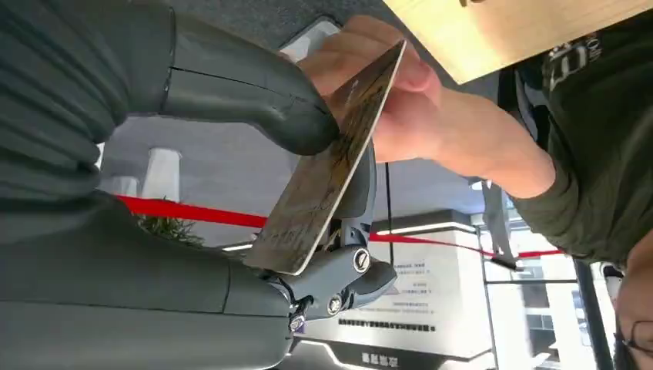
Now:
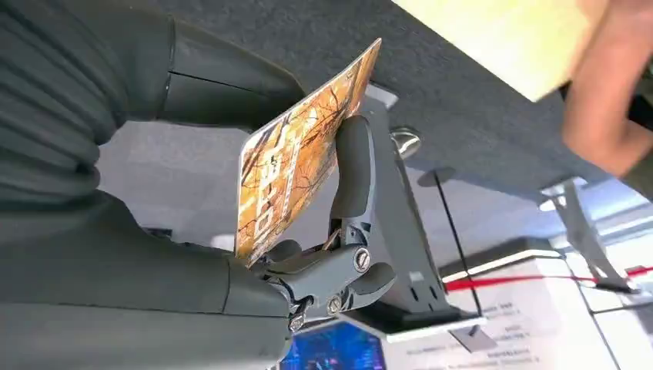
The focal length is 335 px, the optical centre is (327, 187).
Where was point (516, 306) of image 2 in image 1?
[427, 266]
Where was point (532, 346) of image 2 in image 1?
[431, 301]
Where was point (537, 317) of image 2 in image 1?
[442, 279]
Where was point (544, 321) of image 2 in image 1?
[446, 282]
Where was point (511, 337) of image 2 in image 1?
[416, 291]
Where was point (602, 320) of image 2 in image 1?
[492, 289]
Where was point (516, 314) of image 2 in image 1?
[425, 273]
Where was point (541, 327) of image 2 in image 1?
[443, 287]
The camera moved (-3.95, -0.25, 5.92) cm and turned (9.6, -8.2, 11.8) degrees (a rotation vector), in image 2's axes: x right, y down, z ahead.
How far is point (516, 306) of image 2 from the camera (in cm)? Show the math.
Match in image 1: (427, 266)
Lens distortion: small
With the camera's turn undone = (427, 266) rotated by (-9.6, 8.2, -11.8) degrees = (511, 304)
Shift in x = 511 - 516 = -5 px, too small to triangulate
Depth by eye ≈ 443.8 cm
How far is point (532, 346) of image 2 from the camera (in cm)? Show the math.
Match in image 1: (431, 301)
Lens distortion: small
With the camera's turn undone = (431, 301) rotated by (-9.6, 8.2, -11.8) degrees = (527, 345)
Shift in x = 527 - 532 = -5 px, too small to triangulate
Depth by eye ≈ 419.4 cm
